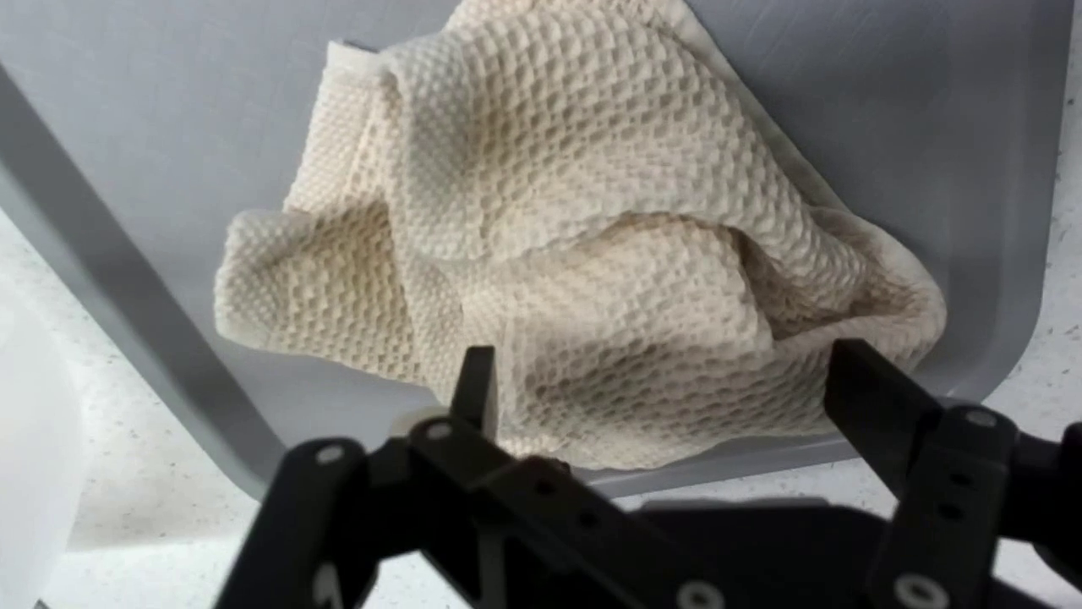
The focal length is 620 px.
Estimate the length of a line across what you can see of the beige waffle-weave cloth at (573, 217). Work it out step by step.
Real span ≈ 19.1 cm
Edge pixels: (312, 113), (923, 357)
Span in pixels = √((923 - 312)² + (357 - 113)²) = 658 px
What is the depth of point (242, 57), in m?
0.181
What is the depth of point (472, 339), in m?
0.188
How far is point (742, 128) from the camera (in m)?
0.156
